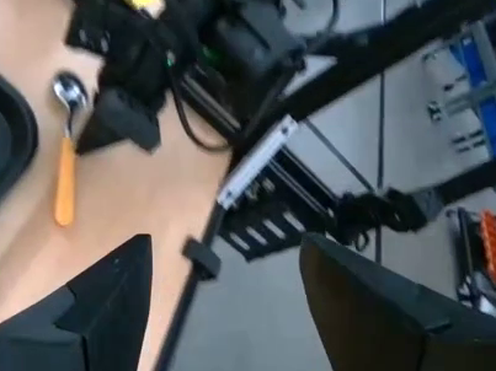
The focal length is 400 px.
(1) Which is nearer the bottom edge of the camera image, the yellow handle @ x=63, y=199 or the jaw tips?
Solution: The jaw tips are nearer the bottom of the camera image than the yellow handle @ x=63, y=199.
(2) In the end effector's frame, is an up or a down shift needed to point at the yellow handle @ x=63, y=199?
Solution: Go down.
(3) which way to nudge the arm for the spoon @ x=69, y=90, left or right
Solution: From what I can see, left.
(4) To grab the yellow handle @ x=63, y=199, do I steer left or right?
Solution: Should be left.
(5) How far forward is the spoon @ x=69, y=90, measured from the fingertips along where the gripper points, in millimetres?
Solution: The spoon @ x=69, y=90 is 372 millimetres ahead.
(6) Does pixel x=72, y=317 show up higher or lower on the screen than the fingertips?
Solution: Pixel x=72, y=317 is lower in the camera image.
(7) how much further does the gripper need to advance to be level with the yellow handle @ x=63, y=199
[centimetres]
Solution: It's 27.5 centimetres.
